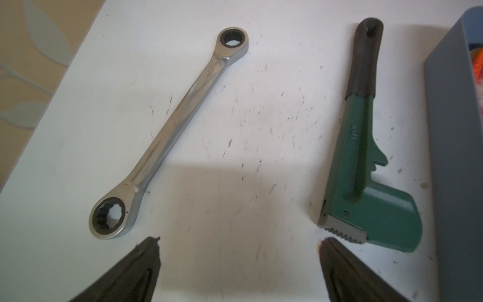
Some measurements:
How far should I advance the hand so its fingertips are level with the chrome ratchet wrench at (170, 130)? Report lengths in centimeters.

Projected onto the approach axis, the distance from the fingertips to the chrome ratchet wrench at (170, 130) comes to 9.0 centimeters.

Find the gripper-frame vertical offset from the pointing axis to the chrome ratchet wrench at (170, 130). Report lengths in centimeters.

In the end effector's frame, the vertical correction needed to align with the chrome ratchet wrench at (170, 130) is 3.0 centimeters up.

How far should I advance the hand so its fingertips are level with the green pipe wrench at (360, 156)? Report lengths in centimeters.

Projected onto the approach axis, the distance from the fingertips to the green pipe wrench at (360, 156) comes to 5.6 centimeters.

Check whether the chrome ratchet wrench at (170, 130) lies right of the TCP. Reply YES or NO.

NO

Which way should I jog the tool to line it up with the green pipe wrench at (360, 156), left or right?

In the photo, the green pipe wrench at (360, 156) is found to the right of the gripper.

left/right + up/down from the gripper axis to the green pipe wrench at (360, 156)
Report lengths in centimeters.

The sideways and vertical offset from the gripper's axis to the green pipe wrench at (360, 156) is 9.7 centimeters right and 2.3 centimeters up.

